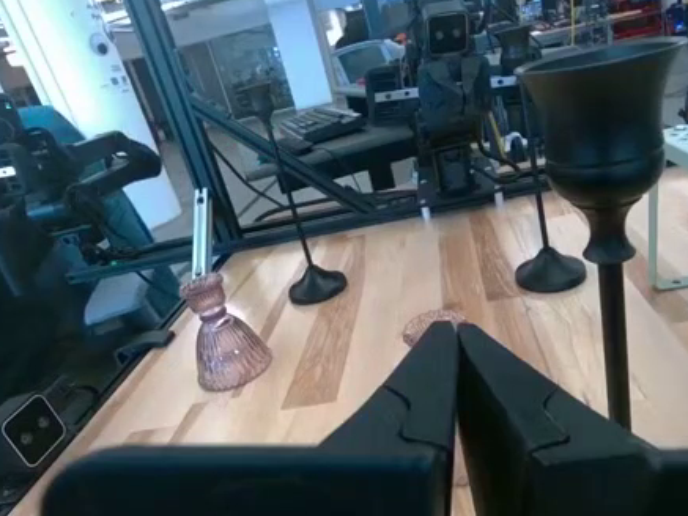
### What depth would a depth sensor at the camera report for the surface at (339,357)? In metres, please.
0.45m.

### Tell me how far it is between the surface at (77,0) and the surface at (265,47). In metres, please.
1.20m.

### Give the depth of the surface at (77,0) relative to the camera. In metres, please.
3.53m.

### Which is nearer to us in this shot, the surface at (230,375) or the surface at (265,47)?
The surface at (230,375).

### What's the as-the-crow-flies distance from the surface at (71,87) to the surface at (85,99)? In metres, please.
0.11m.

